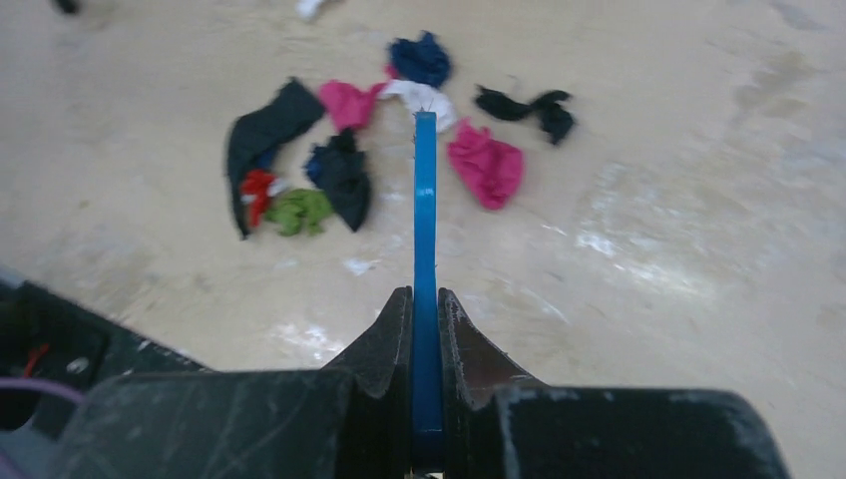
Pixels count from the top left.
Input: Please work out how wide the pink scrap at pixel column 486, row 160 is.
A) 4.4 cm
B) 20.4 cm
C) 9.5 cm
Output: A) 4.4 cm
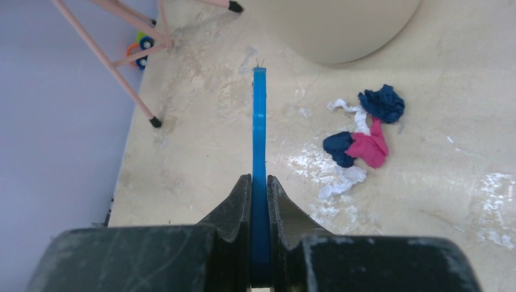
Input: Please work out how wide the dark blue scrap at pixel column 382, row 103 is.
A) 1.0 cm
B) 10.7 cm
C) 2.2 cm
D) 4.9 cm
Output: D) 4.9 cm
